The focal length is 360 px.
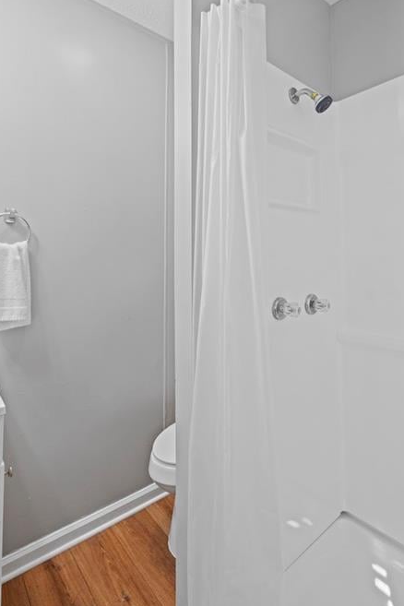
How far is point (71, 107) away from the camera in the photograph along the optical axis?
166 cm

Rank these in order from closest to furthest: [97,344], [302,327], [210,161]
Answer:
[210,161]
[302,327]
[97,344]

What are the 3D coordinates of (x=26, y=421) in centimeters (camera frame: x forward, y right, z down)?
(162, -77, 51)

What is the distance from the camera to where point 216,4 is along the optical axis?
112 centimetres

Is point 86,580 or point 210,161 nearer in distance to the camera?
point 210,161

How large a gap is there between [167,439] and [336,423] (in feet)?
2.53

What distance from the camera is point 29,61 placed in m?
1.53

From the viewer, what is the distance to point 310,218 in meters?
1.44

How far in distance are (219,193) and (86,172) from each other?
3.41 ft

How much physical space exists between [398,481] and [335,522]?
0.36 m

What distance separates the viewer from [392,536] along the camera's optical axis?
5.00ft

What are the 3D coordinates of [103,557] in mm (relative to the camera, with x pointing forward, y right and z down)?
(1671, -436, 1129)

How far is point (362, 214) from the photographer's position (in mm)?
1517

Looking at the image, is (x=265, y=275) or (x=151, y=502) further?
(x=151, y=502)

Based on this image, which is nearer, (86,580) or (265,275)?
(265,275)

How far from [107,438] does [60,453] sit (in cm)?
24

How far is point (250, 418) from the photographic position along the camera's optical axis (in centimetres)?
98

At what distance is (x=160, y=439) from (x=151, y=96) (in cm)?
179

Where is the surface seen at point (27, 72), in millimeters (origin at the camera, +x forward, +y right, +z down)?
(1529, -759, -1004)

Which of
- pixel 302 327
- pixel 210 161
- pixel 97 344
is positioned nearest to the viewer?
pixel 210 161

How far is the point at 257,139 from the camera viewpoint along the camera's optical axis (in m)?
0.98

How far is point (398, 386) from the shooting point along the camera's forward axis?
146cm

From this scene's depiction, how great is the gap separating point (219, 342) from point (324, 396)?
80 cm
